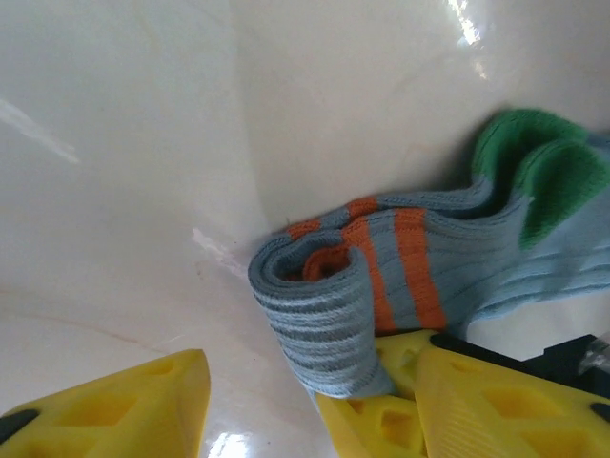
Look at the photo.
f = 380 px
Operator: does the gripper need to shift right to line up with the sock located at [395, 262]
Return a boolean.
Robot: True
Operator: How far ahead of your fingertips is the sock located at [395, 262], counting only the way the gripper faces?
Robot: Depth-wise, along the approach, the sock located at [395, 262] lies in front of the fingers by 0.040m.
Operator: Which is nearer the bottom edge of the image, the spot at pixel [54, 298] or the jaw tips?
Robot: The jaw tips are closer to the bottom edge than the spot at pixel [54, 298].
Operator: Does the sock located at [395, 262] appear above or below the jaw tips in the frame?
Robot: The sock located at [395, 262] appears above the jaw tips in the frame.
